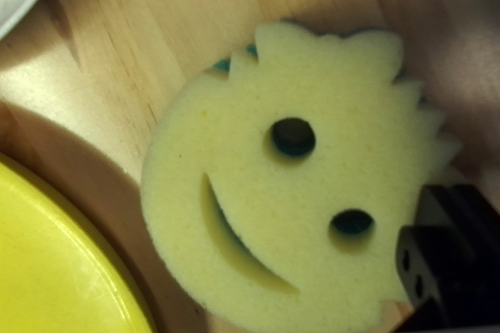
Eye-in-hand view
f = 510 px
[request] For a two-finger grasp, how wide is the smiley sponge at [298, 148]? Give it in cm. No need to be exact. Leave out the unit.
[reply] 8
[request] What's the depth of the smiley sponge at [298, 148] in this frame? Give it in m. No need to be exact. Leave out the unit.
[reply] 0.16
